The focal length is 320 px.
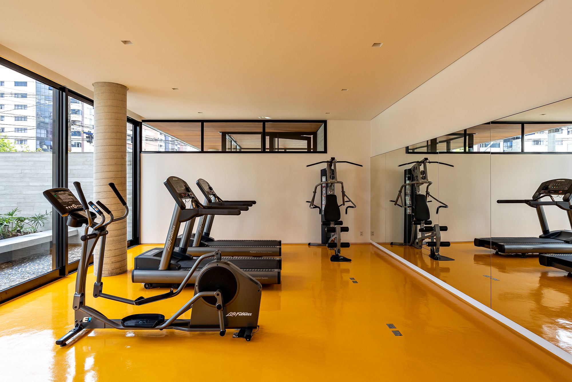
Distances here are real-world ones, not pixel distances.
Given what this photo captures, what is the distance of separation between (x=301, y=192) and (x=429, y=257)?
3.46m

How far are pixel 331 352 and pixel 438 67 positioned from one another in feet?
12.1

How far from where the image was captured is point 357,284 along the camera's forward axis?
14.7 feet

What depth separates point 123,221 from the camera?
4.96 meters

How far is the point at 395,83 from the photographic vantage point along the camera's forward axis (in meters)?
4.86

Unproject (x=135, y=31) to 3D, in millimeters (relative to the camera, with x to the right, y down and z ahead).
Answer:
(-1510, -1601, 3227)

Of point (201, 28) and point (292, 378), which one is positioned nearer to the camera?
point (292, 378)

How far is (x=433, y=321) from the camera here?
3.24m

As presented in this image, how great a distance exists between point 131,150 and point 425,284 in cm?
650

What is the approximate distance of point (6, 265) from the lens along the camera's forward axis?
3834mm

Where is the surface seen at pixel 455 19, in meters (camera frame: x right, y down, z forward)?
(1.56, -1.58, 2.96)

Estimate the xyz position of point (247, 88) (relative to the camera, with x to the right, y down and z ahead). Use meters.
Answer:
(-0.61, -1.64, 5.12)

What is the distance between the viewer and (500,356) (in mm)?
2559

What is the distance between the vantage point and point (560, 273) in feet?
8.41

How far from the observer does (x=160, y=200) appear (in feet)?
24.2

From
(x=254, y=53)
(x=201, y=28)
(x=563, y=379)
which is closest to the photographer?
(x=563, y=379)

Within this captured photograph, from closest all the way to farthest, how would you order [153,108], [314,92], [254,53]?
[254,53] < [314,92] < [153,108]

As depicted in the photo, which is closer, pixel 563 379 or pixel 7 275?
pixel 563 379

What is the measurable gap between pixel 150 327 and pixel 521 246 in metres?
3.34

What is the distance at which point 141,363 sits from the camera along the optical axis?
2.46m

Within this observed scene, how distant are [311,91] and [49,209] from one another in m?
4.29

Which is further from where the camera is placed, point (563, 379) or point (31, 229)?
point (31, 229)

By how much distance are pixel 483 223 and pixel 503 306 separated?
2.67 ft
